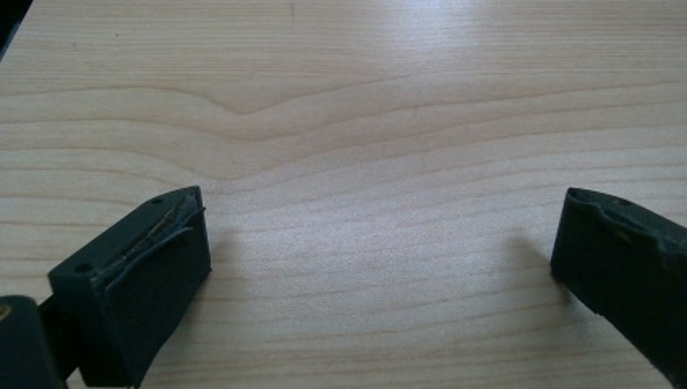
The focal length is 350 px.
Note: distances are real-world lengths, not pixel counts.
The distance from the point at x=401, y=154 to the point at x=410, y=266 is 3.5cm.
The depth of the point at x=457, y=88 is 12.1cm.
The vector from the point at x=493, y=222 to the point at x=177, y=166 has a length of 9.7cm.
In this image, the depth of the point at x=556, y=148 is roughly 11.2cm.
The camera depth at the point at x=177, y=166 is 10.9cm.
